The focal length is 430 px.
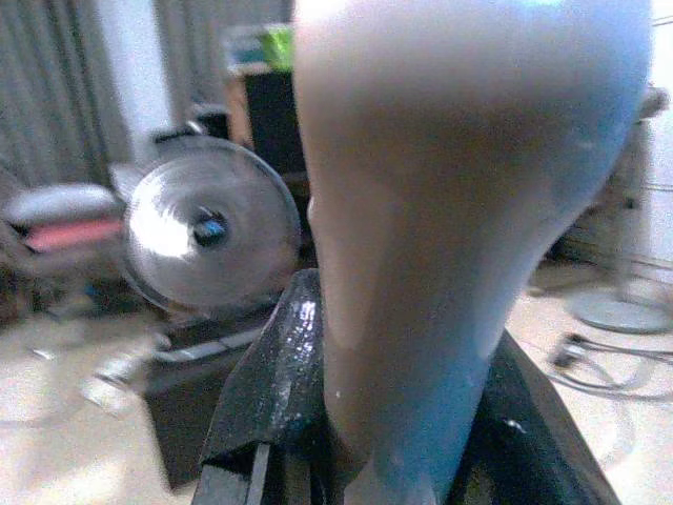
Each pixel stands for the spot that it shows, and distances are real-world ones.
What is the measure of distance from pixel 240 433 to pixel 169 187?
99.5 cm

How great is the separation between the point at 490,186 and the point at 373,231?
1.4 centimetres

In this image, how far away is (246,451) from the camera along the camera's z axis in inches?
2.10

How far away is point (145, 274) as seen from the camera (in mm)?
939

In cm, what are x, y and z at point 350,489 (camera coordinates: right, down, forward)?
(0.1, 3.4, 6.2)

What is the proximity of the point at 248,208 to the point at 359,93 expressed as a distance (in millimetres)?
996

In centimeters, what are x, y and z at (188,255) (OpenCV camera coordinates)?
(-34.2, 0.6, 96.1)

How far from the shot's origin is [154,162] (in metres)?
0.962

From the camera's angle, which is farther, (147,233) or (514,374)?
(147,233)

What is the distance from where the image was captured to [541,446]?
5.3 centimetres

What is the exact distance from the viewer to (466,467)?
58mm

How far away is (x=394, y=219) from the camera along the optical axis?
5.0 centimetres

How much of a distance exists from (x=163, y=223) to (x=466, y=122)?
990mm

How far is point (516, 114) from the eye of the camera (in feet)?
0.149

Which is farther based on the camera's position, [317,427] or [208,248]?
[208,248]

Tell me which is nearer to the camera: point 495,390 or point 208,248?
point 495,390

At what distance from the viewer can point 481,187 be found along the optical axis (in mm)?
48

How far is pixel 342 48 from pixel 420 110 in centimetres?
1.1

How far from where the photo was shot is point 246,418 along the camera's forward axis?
0.056 metres

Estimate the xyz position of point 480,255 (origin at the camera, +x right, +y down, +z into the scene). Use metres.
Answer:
(0.017, 0.000, 0.051)
